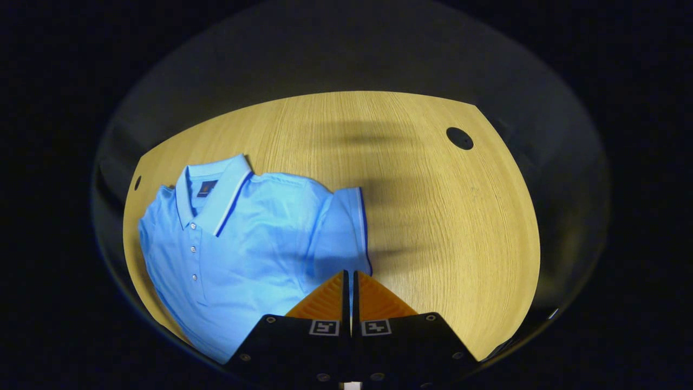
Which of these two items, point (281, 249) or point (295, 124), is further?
point (295, 124)

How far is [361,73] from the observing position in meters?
0.233

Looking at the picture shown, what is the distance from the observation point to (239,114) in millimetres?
269

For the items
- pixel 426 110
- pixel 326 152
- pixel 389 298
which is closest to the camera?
pixel 389 298

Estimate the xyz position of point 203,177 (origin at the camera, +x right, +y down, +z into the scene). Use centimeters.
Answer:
(-23.3, -4.0, 20.9)

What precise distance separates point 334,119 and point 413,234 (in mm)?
215

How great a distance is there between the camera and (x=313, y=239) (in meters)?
0.173

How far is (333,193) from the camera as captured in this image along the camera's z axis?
193mm

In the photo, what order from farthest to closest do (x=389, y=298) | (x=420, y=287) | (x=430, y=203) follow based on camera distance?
(x=430, y=203) → (x=420, y=287) → (x=389, y=298)

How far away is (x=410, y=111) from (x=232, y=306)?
41.7cm

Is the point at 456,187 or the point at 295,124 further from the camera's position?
the point at 295,124

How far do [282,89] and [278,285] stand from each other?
36.4 cm

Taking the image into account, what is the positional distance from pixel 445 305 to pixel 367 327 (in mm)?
139

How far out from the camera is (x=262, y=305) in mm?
141

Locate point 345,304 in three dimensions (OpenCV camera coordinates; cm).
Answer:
(-0.1, 7.4, 9.0)

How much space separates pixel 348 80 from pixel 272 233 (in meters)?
0.314

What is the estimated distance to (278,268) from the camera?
16.0 centimetres

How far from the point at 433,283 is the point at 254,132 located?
1.139ft

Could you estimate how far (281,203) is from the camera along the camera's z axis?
0.618ft

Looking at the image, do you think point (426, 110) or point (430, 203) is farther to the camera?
point (426, 110)

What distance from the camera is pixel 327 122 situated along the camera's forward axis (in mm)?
241

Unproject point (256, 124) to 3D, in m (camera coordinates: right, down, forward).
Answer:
(-0.160, -0.150, 0.250)

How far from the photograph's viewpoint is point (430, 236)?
0.169m
